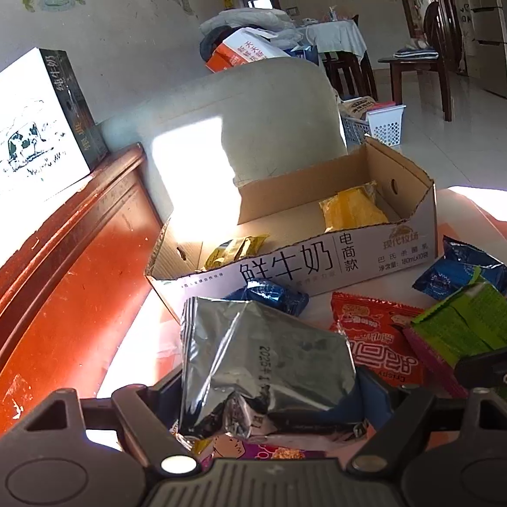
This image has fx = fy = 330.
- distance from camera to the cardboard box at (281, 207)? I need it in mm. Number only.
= 461
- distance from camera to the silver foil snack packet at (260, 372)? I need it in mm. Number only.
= 120
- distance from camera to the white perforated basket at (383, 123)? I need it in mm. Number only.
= 1315
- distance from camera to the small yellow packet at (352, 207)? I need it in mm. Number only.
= 338
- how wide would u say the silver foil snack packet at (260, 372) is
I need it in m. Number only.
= 0.072
